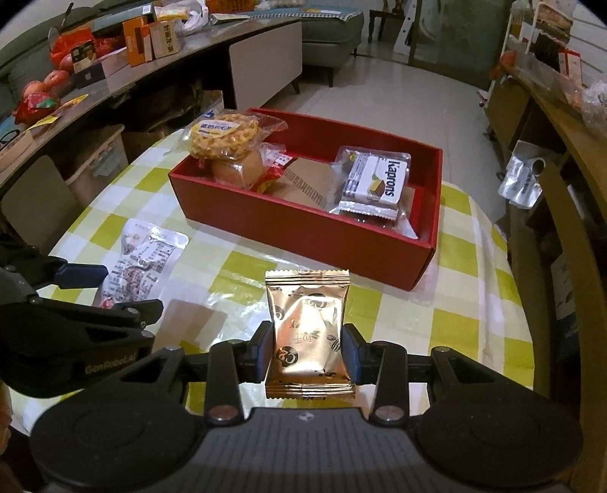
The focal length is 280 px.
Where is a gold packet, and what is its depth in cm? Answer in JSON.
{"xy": [306, 302], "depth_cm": 15.1}
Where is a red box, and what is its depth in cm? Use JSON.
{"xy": [378, 254], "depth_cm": 24.7}
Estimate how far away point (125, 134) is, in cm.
56.0
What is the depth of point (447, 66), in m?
1.638
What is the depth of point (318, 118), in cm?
35.1
